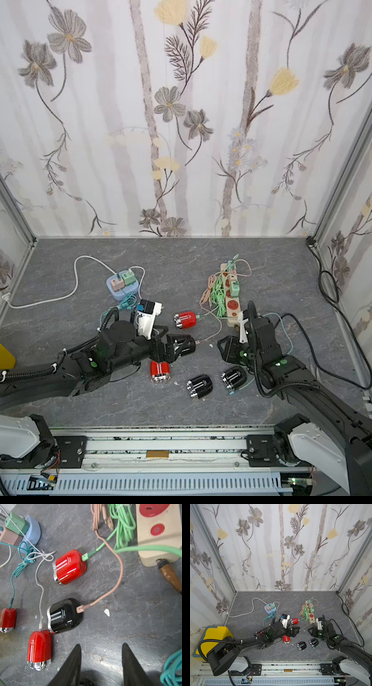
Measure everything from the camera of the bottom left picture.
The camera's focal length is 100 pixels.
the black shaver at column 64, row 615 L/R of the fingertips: left
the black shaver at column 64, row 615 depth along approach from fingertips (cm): 7.9
